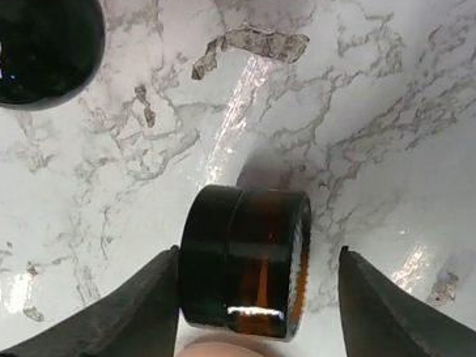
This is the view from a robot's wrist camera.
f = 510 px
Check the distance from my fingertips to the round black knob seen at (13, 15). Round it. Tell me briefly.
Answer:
Close to 9cm.
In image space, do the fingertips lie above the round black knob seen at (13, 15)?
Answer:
No.
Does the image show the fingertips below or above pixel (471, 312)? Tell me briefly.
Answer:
The fingertips appear above pixel (471, 312) in the image.
